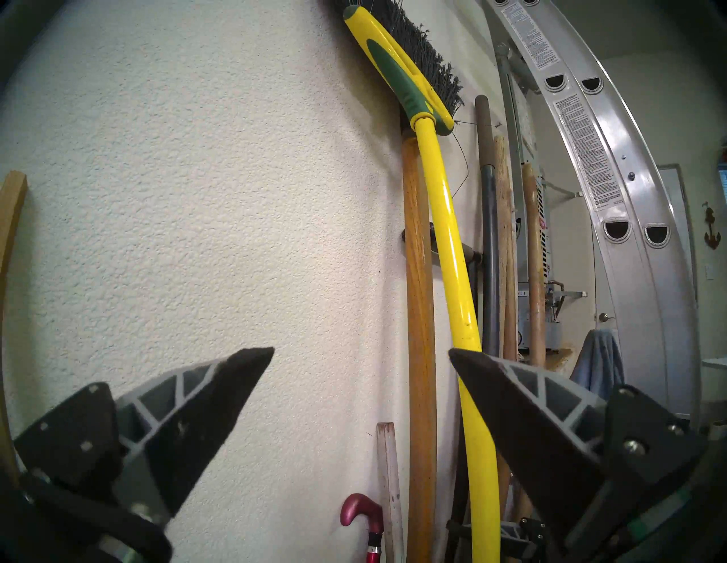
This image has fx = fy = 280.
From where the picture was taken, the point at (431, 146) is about 304 millimetres away.
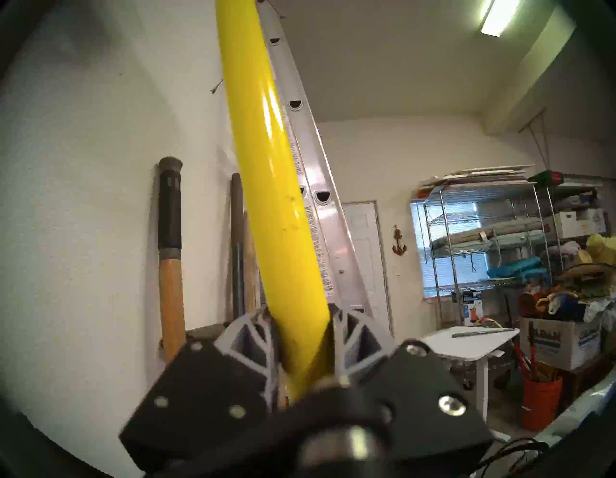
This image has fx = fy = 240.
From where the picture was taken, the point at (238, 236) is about 651 millimetres away.
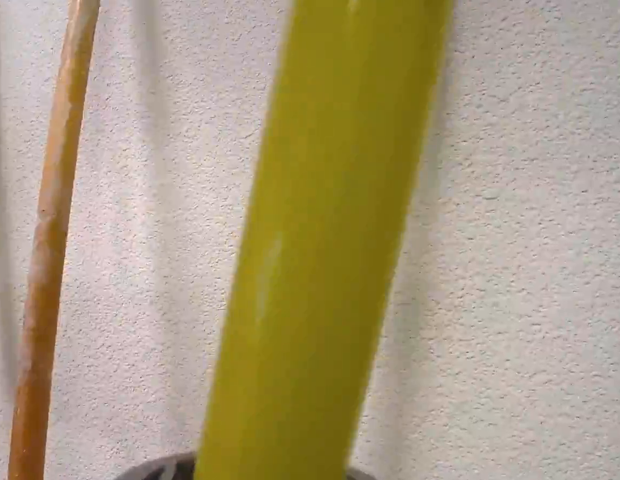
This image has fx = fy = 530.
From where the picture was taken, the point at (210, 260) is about 443 millimetres away.
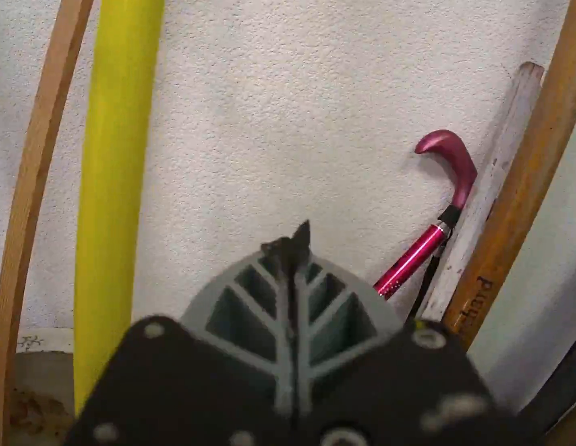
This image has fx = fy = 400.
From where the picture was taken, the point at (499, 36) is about 320 millimetres away.
